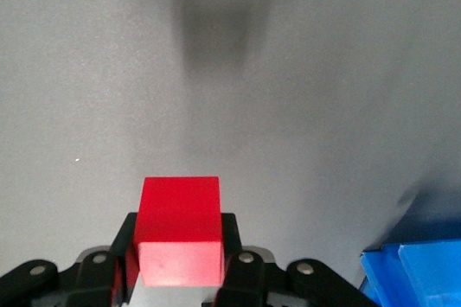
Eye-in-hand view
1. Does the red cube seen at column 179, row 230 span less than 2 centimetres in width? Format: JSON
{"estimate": false}
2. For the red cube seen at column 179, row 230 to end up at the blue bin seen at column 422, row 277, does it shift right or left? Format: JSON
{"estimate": "right"}
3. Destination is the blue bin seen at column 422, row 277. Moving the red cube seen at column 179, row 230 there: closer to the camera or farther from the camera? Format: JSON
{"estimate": "farther"}
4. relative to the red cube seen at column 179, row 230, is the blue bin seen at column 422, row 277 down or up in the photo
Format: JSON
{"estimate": "down"}
